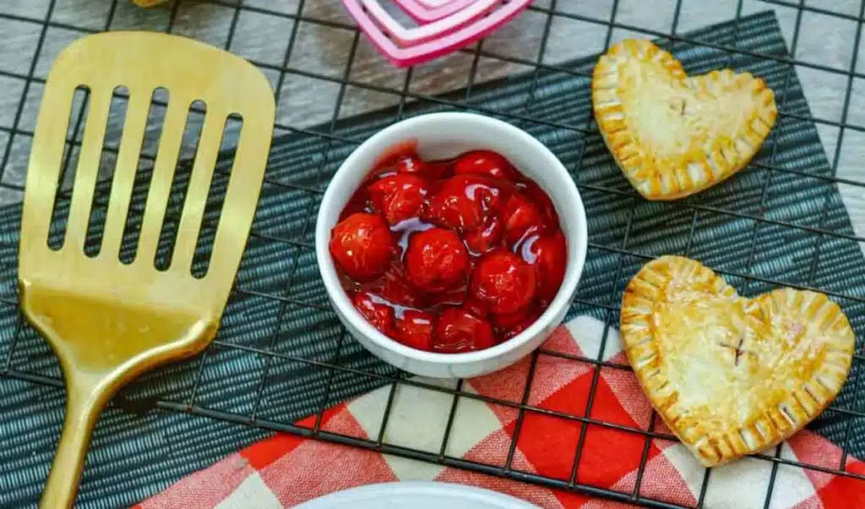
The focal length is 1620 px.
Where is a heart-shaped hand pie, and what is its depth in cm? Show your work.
Pixel: (731, 357)
Opposite edges: (621, 319), (837, 393)
Size in pixels = √((837 − 621)² + (393 − 319)²) = 228 px
Real size ≈ 7.7 cm
Depth = focal length × real size ÷ size in pixels = 1620 × 7.7 ÷ 228 = 54.7 cm
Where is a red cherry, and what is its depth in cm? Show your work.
Pixel: (464, 202)
Opposite edges: (426, 217), (501, 187)
Size in pixels = √((501 − 426)² + (217 − 187)²) = 81 px
Real size ≈ 2.6 cm
Depth = focal length × real size ÷ size in pixels = 1620 × 2.6 ÷ 81 = 52.0 cm
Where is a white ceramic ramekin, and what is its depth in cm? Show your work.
Pixel: (448, 146)
Opposite edges: (430, 374), (476, 115)
Size in pixels = √((476 − 430)² + (374 − 115)²) = 263 px
Real size ≈ 8.6 cm
Depth = focal length × real size ÷ size in pixels = 1620 × 8.6 ÷ 263 = 53.0 cm
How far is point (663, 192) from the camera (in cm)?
55.6
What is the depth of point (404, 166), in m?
0.531
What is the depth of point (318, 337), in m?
0.565
